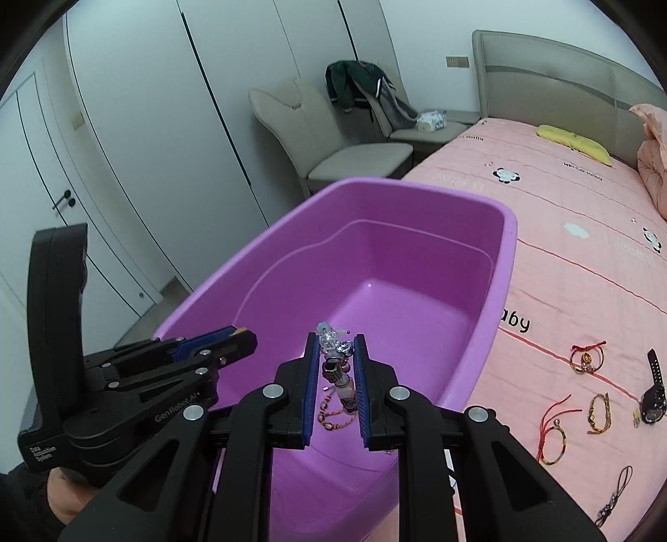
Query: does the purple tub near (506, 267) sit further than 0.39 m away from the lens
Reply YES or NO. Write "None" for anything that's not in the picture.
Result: NO
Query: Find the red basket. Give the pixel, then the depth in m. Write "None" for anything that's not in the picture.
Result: None
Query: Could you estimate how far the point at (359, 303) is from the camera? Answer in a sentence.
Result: The camera is 0.427 m from the point at (359, 303).
